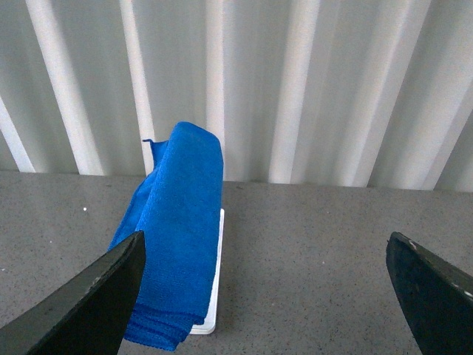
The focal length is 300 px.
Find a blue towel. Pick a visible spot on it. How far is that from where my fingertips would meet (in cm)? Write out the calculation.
Where the fingertips would meet: at (262, 244), depth ≈ 10.2 cm
Blue towel: at (174, 205), depth ≈ 32.6 cm
Forward = object depth − fingertip depth = 32.6 − 10.2 = 22.4 cm
Right of the fingertips ≈ -7.7 cm
Down from the fingertips ≈ 0.4 cm
Total distance = √(forward² + right² + down²) = √(22.4² + (-7.7)² + 0.4²) = 23.7 cm
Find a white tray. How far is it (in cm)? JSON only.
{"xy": [204, 330], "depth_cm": 36.4}
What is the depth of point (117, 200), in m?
0.596
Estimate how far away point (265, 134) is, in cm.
65.0
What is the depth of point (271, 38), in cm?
53.8
